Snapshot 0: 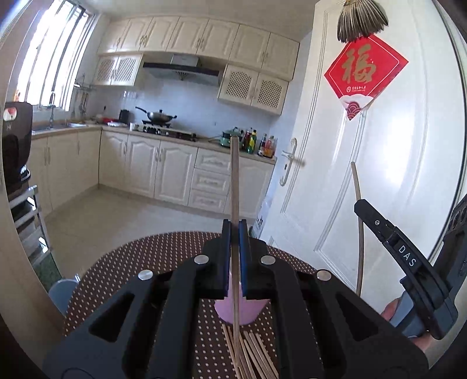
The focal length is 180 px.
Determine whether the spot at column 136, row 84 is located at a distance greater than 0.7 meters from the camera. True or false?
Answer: true
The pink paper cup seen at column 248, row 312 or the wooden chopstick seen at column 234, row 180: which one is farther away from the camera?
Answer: the pink paper cup
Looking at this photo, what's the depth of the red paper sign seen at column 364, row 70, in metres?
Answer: about 0.417 meters
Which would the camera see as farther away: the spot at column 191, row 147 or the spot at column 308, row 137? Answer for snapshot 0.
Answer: the spot at column 191, row 147
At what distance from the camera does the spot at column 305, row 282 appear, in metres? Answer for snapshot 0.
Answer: about 0.067 meters
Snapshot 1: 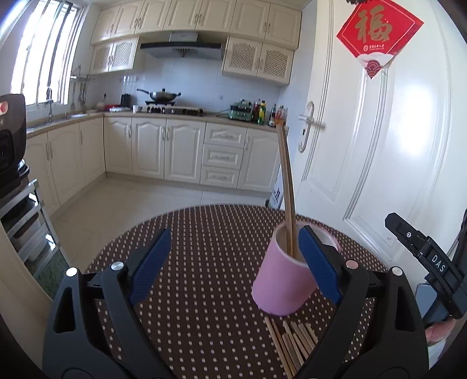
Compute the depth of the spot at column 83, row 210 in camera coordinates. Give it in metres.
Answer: about 1.171 meters
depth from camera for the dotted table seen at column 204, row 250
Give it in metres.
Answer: about 0.280 meters
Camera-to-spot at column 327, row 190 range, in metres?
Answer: about 0.631 meters
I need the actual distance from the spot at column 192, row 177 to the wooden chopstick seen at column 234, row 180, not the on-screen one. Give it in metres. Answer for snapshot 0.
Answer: about 1.743 meters
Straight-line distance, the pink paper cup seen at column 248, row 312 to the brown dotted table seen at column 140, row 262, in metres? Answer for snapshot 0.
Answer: about 0.228 meters
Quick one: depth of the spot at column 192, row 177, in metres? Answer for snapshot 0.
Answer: about 1.822 meters
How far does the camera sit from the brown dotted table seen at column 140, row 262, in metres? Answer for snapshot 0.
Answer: about 0.300 meters
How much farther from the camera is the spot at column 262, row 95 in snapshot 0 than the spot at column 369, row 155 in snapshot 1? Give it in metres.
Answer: 1.430 meters
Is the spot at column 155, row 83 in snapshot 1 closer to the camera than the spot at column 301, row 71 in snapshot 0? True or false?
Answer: false
